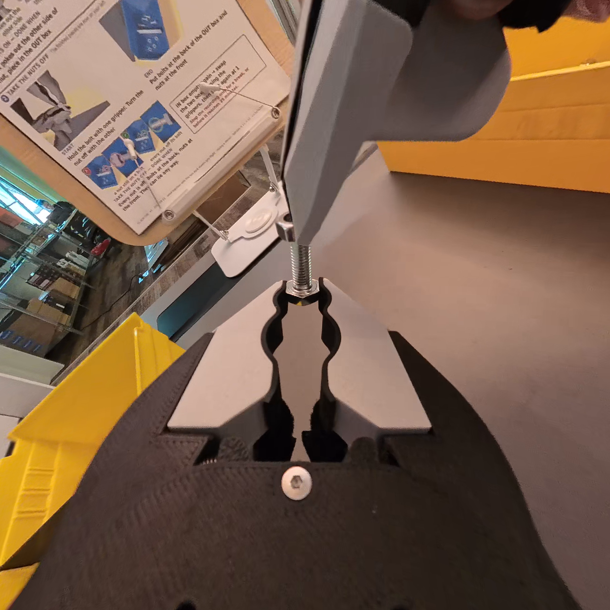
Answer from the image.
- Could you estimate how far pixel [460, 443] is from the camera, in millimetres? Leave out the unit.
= 60
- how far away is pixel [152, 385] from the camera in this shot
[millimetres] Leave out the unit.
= 75
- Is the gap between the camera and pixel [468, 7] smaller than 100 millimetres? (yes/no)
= yes
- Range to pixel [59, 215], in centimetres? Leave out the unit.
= 486.6
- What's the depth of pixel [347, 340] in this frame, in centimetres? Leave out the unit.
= 9.1
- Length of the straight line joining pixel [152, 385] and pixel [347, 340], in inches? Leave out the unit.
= 2.5
